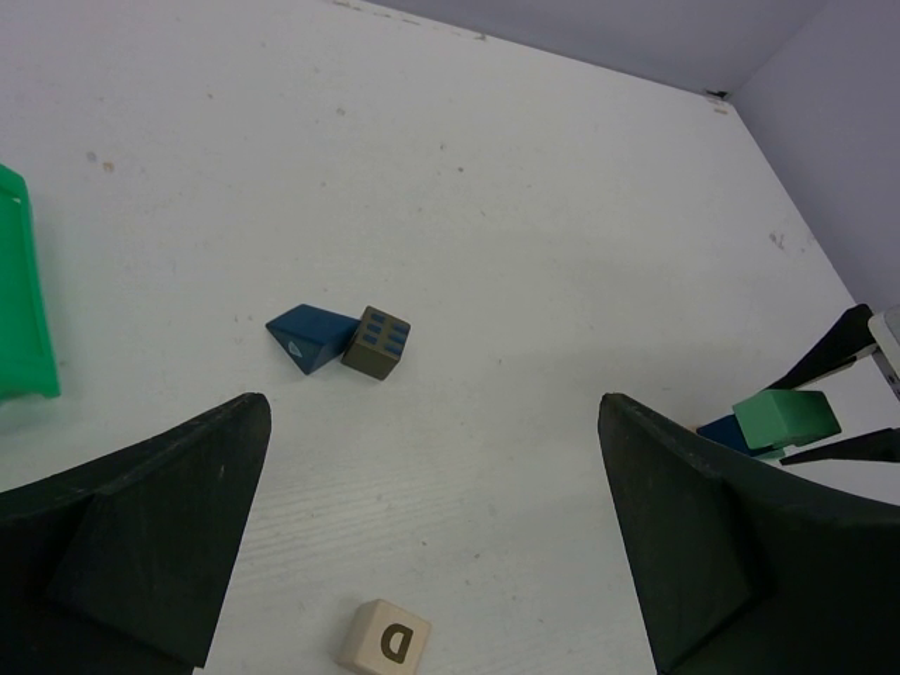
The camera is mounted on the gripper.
Scanning the photo from top to bottom, which of the tan letter cube at (386, 640) or the lettered cube at (373, 352) would you reach last?
=> the tan letter cube
If your eyes travel down the frame, which of the lettered cube at (373, 352) or the tan letter cube at (386, 640) is the final one they meet?
=> the tan letter cube
